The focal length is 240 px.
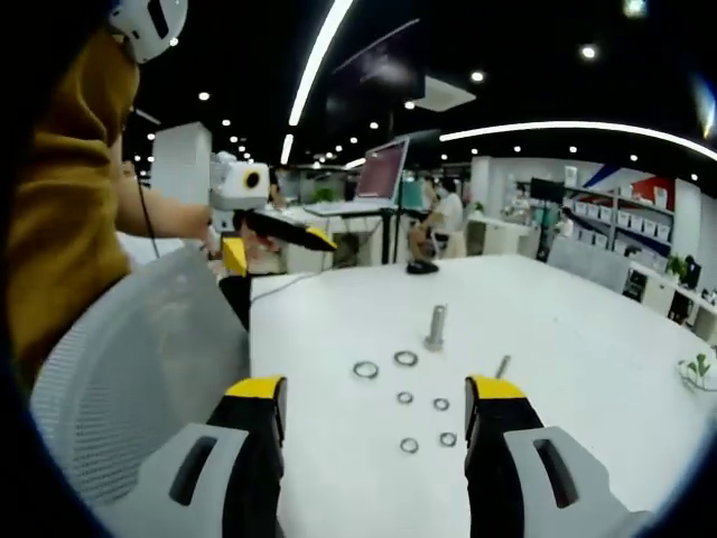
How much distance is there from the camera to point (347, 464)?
158 mm

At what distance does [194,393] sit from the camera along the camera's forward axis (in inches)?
6.79

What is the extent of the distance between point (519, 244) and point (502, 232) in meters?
0.405

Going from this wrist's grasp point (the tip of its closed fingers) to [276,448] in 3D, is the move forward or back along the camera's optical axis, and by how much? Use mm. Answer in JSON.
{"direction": "back", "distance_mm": 35}

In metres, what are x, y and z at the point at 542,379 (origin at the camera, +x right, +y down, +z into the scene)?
(0.249, 0.149, 0.243)

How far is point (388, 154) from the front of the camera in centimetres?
81.5

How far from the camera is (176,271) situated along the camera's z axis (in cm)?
23.2

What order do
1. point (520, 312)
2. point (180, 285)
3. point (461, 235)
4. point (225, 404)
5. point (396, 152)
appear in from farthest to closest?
point (461, 235) > point (396, 152) > point (520, 312) > point (180, 285) > point (225, 404)

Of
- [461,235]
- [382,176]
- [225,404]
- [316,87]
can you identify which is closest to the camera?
[225,404]

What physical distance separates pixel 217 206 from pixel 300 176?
4.837 metres

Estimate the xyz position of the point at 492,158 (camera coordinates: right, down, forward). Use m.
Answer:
(2.502, -2.294, 3.856)

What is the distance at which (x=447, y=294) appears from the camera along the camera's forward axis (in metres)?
0.532

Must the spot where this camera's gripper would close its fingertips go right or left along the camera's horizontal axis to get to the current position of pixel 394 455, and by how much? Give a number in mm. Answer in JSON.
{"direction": "right", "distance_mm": 22}

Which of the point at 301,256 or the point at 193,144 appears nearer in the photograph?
the point at 301,256

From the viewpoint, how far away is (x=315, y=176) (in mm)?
4516

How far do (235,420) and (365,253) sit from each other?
2.355m

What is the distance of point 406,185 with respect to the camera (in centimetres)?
200.0

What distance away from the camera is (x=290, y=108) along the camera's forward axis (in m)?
3.443

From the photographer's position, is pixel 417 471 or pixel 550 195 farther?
pixel 550 195

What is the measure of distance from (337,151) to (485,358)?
17.063 feet

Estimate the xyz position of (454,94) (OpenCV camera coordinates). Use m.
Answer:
(1.050, -2.145, 2.108)

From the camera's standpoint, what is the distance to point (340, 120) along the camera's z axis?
3.138 feet

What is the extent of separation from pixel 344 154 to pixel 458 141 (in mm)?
2474

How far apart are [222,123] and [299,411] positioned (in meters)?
5.272

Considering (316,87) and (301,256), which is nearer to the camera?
(301,256)

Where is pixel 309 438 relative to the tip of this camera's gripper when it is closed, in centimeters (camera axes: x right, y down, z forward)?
(-5.8, 9.5, 5.7)

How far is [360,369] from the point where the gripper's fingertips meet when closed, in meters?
0.174
